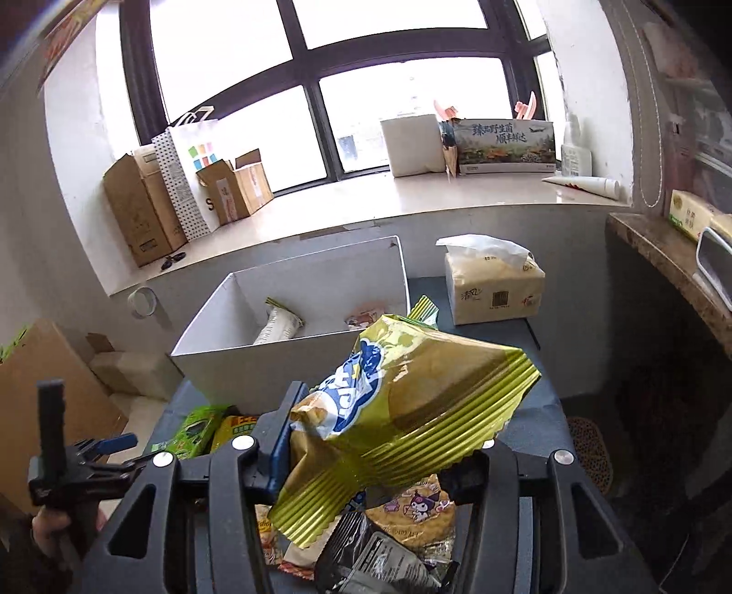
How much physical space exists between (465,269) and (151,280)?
0.746 m

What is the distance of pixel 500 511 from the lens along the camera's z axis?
0.155 ft

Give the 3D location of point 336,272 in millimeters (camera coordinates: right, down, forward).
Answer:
(-38, -69, 435)

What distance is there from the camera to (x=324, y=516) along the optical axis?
69 mm

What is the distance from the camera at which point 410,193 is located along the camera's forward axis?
1.838 feet

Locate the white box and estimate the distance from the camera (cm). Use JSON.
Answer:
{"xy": [238, 364], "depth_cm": 28.2}

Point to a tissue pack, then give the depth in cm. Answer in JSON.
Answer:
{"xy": [493, 293], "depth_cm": 35.0}

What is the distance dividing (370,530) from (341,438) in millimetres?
154

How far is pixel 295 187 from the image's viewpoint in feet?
3.189

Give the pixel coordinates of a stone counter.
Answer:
[663,246]

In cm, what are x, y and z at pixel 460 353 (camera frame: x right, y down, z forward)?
(2.8, 1.0, 7.5)

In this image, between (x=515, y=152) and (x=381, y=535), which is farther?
(x=515, y=152)

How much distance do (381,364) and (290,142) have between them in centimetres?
107.4

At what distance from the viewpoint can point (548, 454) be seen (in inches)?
8.28

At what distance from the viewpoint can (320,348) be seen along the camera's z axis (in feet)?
0.853

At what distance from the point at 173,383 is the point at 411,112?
125.8 cm

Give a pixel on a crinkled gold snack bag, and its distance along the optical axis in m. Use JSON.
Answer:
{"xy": [412, 402], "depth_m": 0.074}

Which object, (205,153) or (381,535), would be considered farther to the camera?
(205,153)

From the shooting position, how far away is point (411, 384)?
0.248ft

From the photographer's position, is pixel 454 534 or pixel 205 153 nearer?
pixel 454 534

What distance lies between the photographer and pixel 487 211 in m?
0.423
